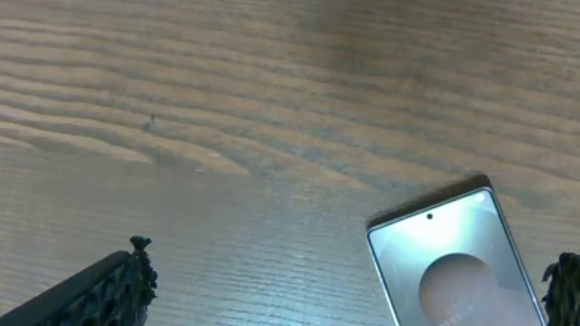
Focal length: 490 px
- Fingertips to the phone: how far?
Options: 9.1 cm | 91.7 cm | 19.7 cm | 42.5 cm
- 19.7 cm
